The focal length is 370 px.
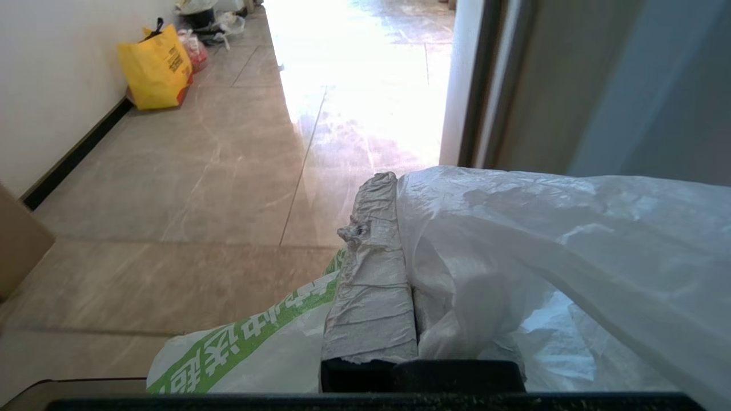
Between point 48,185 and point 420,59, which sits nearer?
point 48,185

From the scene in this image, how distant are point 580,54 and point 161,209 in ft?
3.527

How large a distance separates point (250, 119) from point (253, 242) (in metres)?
0.592

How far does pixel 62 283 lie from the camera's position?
887mm

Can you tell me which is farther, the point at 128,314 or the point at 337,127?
the point at 337,127

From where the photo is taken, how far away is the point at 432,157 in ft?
3.833

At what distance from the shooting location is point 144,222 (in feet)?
3.333

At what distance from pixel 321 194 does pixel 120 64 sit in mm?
1029

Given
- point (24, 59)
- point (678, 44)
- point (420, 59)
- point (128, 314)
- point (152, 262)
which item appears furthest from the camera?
point (420, 59)

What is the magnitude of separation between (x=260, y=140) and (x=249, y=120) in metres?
0.149

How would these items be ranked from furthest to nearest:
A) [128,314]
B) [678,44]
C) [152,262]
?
[152,262]
[128,314]
[678,44]

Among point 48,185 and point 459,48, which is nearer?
point 459,48

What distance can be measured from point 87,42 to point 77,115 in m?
0.263

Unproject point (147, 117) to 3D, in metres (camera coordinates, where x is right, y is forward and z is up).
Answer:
(-0.834, 1.398, 0.344)

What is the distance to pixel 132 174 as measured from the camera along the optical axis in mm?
1166

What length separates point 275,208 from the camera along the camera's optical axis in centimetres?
103.5

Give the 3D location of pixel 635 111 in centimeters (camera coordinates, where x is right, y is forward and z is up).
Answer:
(25.7, 34.7, 9.2)

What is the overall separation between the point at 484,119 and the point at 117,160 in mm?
1259

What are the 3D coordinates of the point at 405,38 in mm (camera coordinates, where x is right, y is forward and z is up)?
(194, 1803, 832)

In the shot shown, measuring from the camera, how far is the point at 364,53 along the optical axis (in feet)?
5.602

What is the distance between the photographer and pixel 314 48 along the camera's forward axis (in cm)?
176.9

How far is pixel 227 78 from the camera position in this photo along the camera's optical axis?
5.209 ft

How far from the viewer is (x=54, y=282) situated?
0.891 metres
